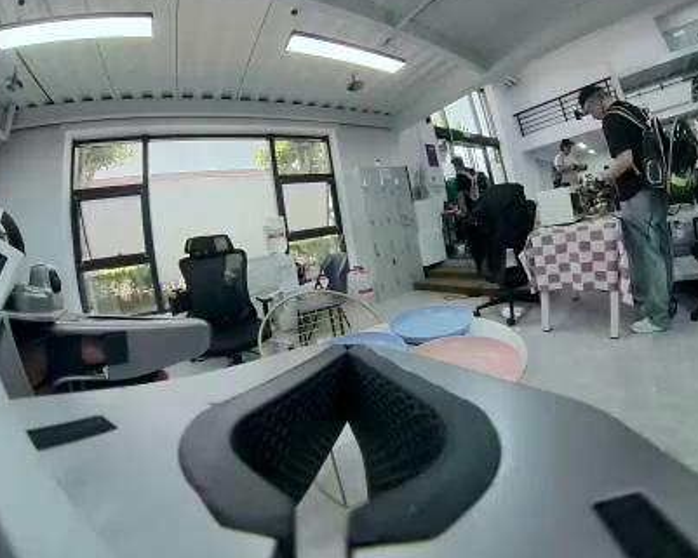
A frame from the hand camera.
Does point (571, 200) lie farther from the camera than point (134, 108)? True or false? false
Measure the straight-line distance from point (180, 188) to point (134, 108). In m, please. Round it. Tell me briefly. Looks like 1.1 m.
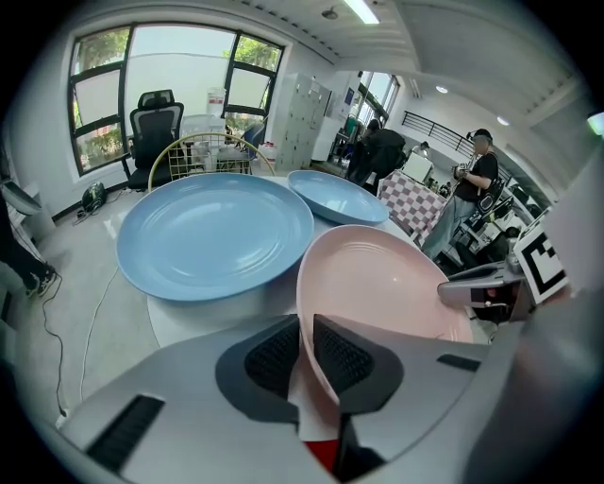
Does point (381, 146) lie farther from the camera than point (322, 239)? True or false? true
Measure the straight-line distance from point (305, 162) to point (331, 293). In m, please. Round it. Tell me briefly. Looks like 3.3 m.
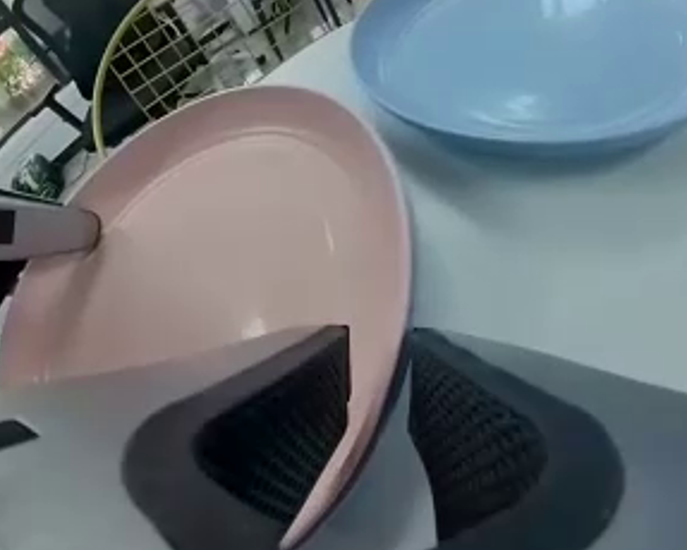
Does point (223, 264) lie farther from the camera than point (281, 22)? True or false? false
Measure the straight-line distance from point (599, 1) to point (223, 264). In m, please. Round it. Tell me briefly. Looks like 0.3 m.
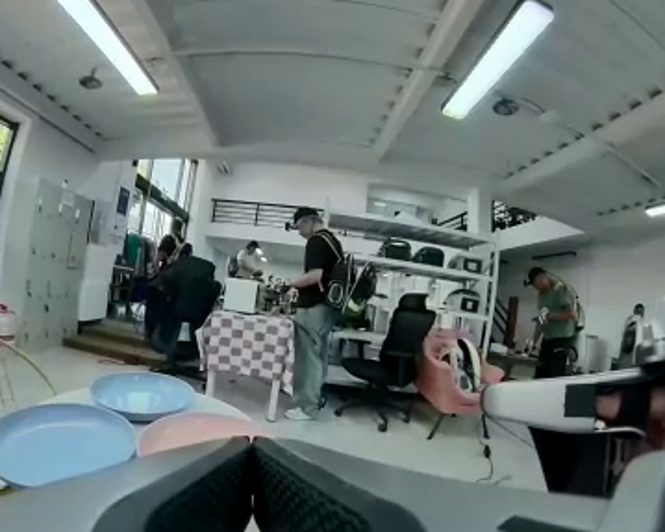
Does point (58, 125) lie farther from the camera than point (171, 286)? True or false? true
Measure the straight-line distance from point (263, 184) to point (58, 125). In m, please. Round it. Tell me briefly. Looks like 3.4 m.
